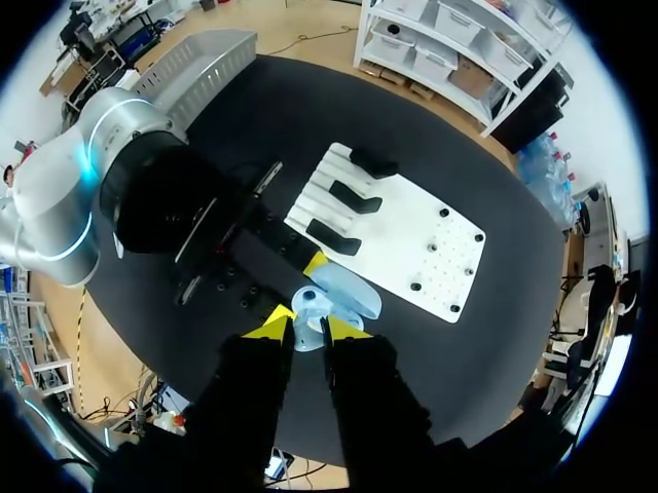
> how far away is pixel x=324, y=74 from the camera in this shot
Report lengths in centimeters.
34.3
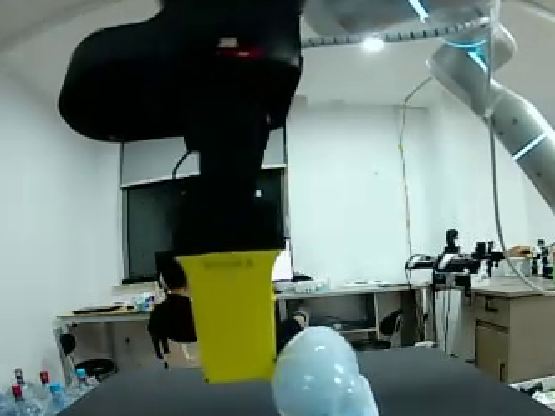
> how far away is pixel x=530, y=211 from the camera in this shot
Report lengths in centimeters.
274.0
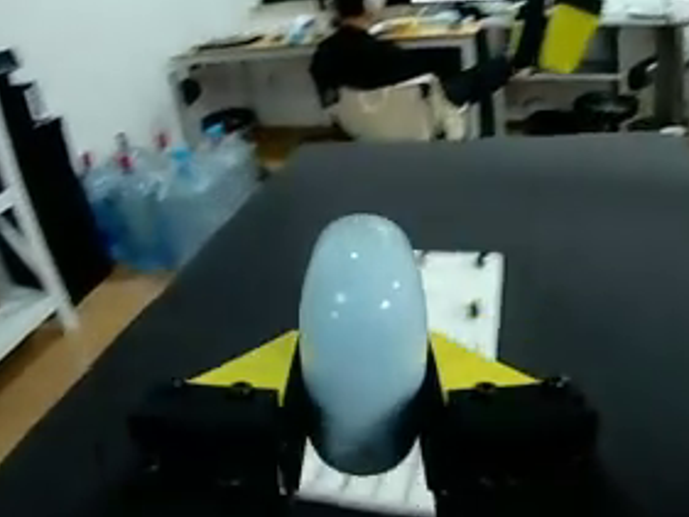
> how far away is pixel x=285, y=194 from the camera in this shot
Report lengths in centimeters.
73.1
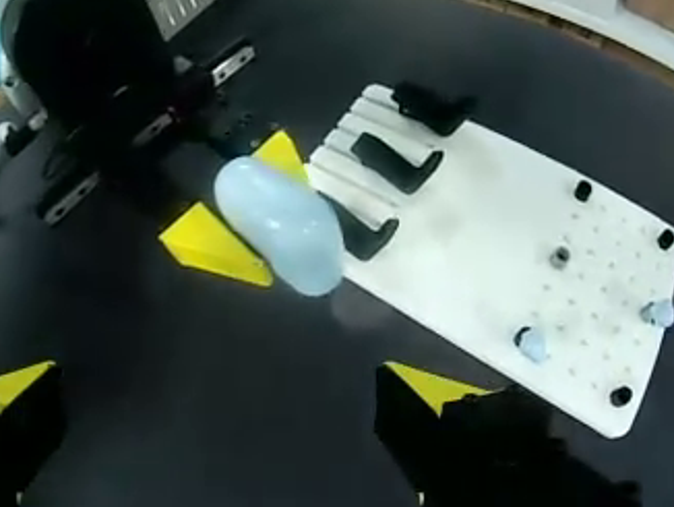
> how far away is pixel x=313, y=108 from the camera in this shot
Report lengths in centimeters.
36.3
